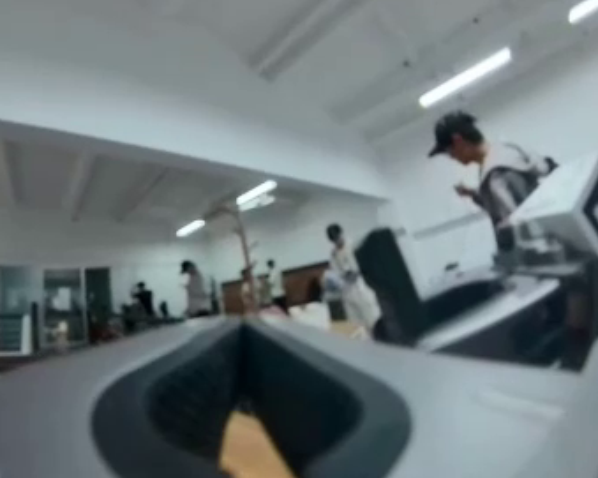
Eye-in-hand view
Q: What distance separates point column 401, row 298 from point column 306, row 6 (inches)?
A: 122.7 inches
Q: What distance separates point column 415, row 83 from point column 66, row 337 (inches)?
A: 359.9 inches
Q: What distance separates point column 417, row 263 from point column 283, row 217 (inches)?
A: 125.9 inches
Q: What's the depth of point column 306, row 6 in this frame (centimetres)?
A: 213.5 centimetres
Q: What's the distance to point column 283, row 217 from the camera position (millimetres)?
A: 6536 millimetres
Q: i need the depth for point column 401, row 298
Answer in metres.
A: 0.171 metres
